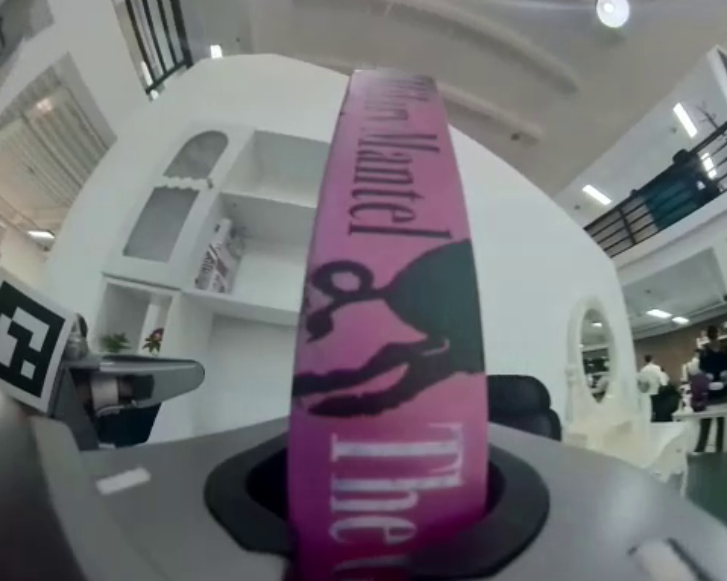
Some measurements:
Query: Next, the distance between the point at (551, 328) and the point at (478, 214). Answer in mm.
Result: Roughly 722 millimetres.
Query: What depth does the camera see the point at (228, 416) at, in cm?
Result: Roughly 63.2 centimetres.
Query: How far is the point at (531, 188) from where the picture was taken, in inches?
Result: Roughly 53.5 inches.
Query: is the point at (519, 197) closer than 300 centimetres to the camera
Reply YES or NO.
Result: YES.
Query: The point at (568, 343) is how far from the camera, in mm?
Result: Roughly 958 millimetres.
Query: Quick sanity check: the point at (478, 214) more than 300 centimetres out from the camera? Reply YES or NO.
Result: NO.
